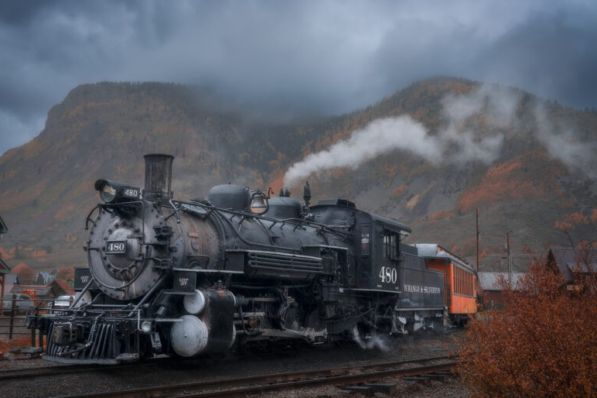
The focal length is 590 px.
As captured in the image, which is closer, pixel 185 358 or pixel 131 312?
pixel 131 312

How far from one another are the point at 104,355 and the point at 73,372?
1.33 metres

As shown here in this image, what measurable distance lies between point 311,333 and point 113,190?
5.66 m

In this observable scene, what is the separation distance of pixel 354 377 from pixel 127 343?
4110 millimetres

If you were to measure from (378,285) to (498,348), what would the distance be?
9.80 meters

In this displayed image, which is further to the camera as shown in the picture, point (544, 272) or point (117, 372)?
point (117, 372)

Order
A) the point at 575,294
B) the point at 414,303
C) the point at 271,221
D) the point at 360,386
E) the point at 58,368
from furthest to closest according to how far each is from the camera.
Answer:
the point at 414,303 > the point at 271,221 > the point at 58,368 > the point at 360,386 > the point at 575,294

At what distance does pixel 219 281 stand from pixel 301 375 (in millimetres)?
2414

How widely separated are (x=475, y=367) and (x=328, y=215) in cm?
1079

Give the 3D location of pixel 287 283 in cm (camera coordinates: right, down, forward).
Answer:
(-27, 198, 1375)

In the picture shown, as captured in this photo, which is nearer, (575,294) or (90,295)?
(575,294)

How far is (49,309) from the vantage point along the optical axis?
11.6 metres

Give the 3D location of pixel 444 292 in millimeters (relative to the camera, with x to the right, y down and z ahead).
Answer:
(6134, 3940, 25128)

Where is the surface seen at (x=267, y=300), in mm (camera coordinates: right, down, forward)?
(-697, 2238, 13029)

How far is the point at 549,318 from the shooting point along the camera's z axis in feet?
20.1

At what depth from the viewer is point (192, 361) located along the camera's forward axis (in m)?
12.7

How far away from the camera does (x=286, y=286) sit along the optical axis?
13674 millimetres

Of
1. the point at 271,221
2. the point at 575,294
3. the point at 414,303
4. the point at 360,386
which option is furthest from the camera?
the point at 414,303

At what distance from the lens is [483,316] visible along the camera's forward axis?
29.3 ft

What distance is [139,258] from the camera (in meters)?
11.2

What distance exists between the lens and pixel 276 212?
1582 centimetres

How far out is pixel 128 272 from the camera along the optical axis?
11.4 m

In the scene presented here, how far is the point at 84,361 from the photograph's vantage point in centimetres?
990
